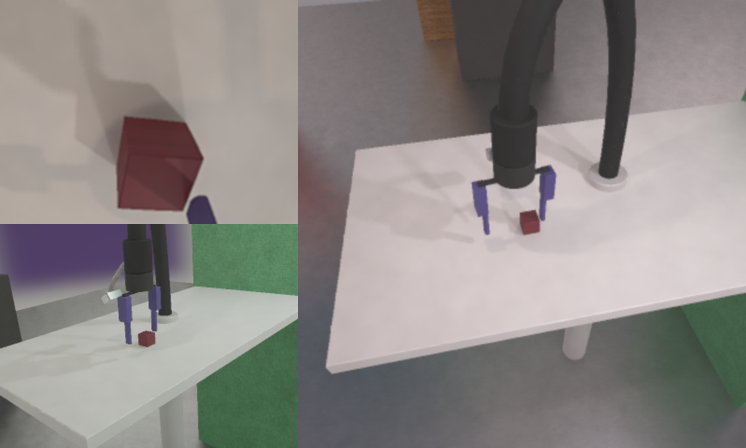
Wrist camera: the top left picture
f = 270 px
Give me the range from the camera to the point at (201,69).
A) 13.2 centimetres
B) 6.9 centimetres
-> A
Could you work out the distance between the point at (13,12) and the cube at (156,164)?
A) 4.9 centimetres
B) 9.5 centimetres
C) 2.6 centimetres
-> B
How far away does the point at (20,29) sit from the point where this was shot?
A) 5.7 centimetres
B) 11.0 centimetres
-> B
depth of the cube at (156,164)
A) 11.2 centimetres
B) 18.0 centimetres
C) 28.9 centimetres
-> A
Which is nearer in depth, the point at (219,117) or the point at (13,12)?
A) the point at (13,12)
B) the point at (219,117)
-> A
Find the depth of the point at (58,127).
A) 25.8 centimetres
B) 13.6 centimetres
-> B
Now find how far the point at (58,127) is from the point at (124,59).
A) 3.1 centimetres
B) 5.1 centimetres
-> B
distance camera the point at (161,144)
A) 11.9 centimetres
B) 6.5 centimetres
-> A
